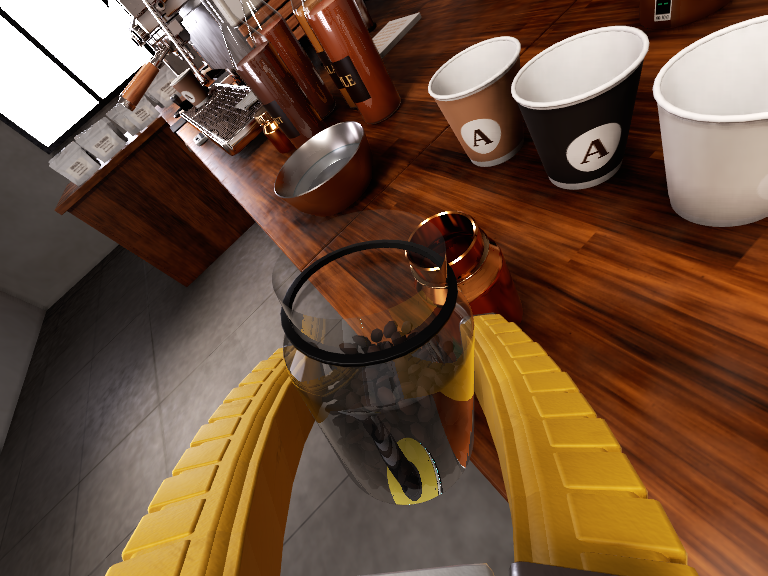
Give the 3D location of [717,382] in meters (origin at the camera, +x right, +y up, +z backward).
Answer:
(0.193, -0.055, -0.202)

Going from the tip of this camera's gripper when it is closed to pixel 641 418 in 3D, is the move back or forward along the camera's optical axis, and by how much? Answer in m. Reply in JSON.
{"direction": "forward", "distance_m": 0.044}

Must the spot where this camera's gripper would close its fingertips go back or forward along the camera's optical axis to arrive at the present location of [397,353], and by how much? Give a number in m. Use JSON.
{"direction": "back", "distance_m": 0.070}

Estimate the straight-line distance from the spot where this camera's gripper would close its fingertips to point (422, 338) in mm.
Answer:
71

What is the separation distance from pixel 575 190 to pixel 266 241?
243.7 cm

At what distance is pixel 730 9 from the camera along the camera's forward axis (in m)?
0.360

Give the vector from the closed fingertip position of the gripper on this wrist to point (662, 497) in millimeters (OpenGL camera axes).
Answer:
(145, -78, -21)

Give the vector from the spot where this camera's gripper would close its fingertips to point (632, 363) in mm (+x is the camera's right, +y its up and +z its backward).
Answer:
(158, -15, -62)

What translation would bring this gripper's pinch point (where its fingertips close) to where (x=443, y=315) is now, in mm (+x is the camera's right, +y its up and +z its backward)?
(14, 26, 63)

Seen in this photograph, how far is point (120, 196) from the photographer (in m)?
2.253

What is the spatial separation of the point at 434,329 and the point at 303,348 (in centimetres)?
3.8

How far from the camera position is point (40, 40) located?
3.302 meters

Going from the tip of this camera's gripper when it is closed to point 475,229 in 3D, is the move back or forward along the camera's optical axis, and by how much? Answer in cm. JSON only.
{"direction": "forward", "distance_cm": 5.1}

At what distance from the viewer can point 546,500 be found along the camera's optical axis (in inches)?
2.43

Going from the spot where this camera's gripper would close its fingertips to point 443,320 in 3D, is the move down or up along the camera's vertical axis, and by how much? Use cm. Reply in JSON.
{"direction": "up", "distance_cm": 2.4}

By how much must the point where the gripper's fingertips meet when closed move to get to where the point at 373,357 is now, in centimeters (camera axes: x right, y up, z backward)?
(-0.6, 1.5, 7.0)

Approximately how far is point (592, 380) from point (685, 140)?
0.516ft

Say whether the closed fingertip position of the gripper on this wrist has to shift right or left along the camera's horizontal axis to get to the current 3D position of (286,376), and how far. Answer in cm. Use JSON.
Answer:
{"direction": "left", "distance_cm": 4.1}

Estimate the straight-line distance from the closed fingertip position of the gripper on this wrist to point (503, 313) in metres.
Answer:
0.118

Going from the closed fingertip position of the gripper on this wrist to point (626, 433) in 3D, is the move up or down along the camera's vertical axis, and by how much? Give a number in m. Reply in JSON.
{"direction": "down", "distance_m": 0.053}
